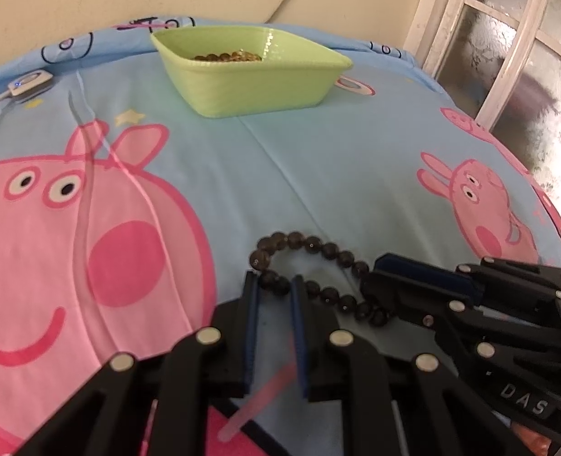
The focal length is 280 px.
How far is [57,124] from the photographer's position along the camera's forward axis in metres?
0.180

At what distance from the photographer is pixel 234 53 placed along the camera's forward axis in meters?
0.294

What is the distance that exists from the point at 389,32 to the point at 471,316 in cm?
65.7

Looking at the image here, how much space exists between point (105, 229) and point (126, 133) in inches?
3.73

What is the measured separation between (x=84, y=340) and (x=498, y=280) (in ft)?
0.650

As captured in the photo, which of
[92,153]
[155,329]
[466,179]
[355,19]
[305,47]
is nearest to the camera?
[155,329]

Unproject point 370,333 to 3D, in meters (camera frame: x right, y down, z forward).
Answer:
(0.044, 0.051, 0.125)

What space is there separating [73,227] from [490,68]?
748 mm

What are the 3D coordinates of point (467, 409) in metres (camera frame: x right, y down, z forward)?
(0.048, 0.046, 0.048)

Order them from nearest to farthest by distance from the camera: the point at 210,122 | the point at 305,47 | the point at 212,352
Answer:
the point at 212,352 < the point at 210,122 < the point at 305,47

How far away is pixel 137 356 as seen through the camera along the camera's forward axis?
97 mm

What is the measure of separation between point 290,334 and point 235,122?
17.2 cm

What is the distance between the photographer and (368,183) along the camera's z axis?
19.8 cm

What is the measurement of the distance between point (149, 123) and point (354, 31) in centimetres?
49.6

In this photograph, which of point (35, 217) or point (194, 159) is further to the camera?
point (194, 159)

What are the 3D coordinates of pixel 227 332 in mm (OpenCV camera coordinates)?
(-17, 33, 84)

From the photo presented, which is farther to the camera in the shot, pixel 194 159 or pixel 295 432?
pixel 194 159

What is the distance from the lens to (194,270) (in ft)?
0.420

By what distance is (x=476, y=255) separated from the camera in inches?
6.93

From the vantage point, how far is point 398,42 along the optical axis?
53.0 cm

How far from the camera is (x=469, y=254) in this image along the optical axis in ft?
0.575

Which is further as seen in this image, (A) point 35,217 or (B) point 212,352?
(A) point 35,217

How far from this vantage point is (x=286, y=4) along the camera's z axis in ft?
1.232
